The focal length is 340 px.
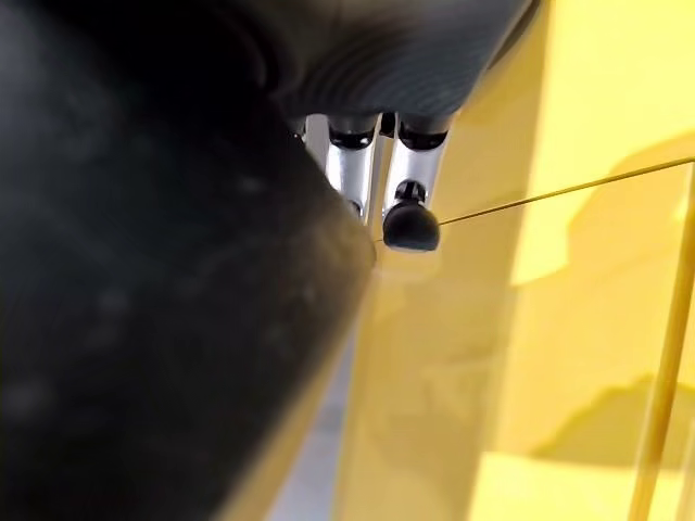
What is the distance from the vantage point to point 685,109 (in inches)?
7.34

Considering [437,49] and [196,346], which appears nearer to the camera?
[196,346]

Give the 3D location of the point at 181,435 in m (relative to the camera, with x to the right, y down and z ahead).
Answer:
(-0.021, 0.022, 0.048)

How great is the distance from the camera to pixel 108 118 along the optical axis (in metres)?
0.049

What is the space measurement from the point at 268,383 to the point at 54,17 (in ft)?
0.200

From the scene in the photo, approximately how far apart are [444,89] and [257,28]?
0.173ft

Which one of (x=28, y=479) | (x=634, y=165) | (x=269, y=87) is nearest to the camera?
(x=28, y=479)

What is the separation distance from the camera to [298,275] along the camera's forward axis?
0.062 m

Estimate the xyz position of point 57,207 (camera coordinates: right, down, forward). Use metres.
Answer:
(-0.035, -0.009, 0.044)

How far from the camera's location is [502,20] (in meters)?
0.075

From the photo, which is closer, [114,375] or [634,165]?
[114,375]

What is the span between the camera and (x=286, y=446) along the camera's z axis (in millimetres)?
63

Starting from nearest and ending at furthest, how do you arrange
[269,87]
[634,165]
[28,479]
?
1. [28,479]
2. [269,87]
3. [634,165]

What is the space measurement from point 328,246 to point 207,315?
27mm

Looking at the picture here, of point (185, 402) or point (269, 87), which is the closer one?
point (185, 402)

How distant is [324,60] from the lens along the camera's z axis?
0.246 ft

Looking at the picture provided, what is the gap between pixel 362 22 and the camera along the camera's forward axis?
6.9 centimetres

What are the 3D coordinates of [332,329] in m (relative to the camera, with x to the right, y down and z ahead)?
(0.000, 0.011, 0.070)

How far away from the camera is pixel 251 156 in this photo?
0.191 feet

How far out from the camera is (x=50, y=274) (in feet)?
0.141
